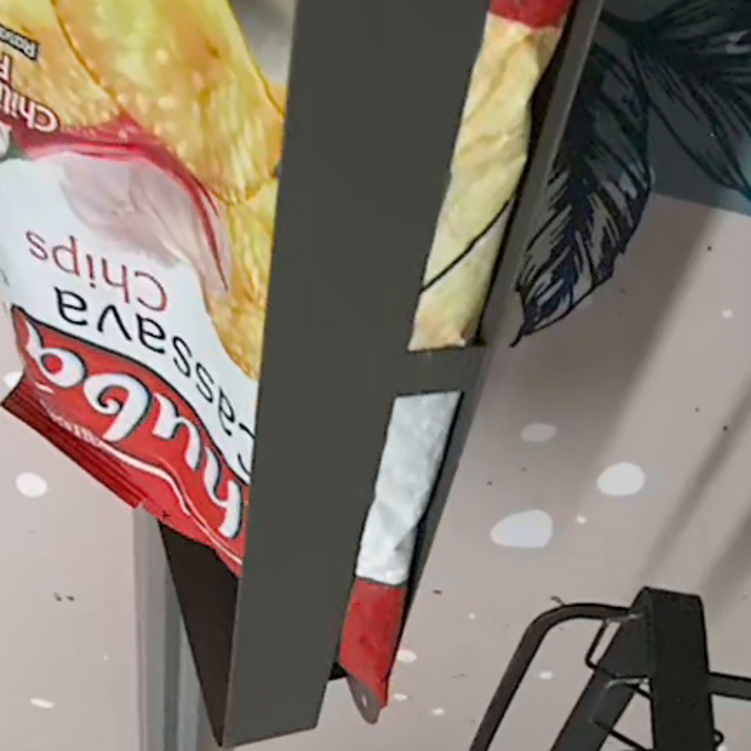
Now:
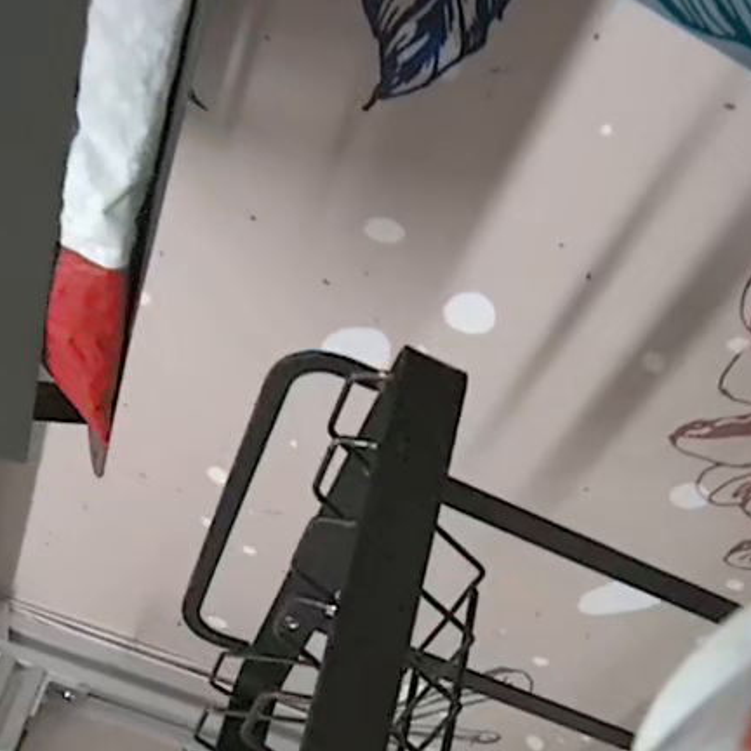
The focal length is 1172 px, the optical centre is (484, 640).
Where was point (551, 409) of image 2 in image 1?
[705, 539]
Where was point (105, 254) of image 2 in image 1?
[392, 575]
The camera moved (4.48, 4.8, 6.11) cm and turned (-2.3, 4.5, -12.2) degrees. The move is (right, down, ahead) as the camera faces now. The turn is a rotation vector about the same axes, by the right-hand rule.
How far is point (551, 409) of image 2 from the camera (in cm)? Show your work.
Match in image 1: (705, 539)
Lens distortion: small, but non-square pixels can throw off triangulation
Depth by eye ~ 54.9 cm
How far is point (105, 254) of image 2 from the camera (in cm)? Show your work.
Match in image 1: (392, 575)
Lens distortion: small, but non-square pixels can throw off triangulation
Depth by eye ~ 29.1 cm
